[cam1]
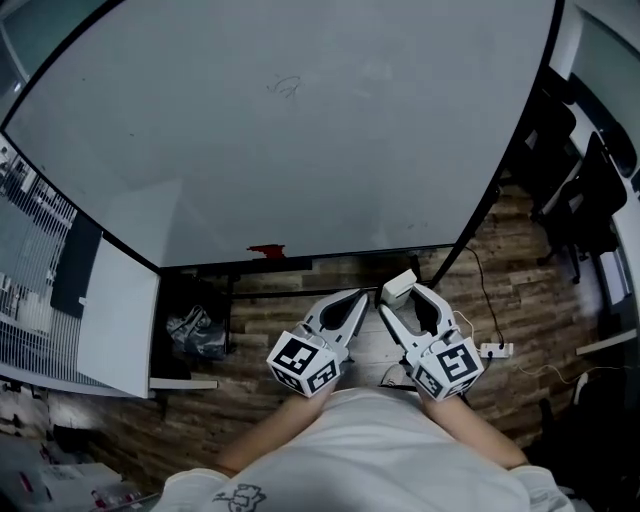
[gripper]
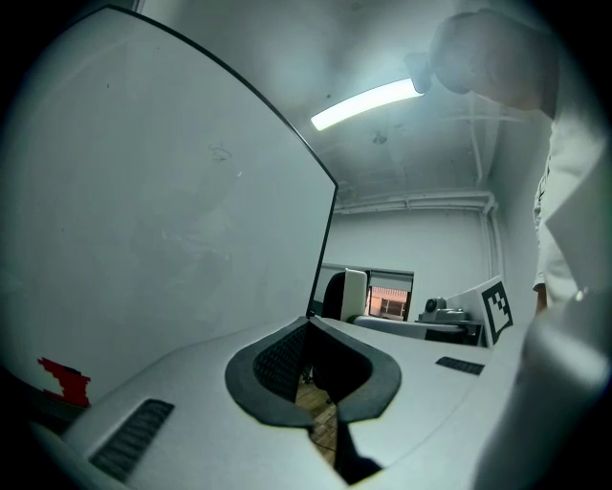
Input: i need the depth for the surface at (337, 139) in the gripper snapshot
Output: 6.4 feet
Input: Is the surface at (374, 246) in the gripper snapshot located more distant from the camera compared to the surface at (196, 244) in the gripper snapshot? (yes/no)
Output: yes
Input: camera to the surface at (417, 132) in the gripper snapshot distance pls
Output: 4.5 feet
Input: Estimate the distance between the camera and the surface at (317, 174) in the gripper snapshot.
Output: 1.8 feet
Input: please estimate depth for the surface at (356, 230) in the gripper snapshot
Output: 9.1 feet
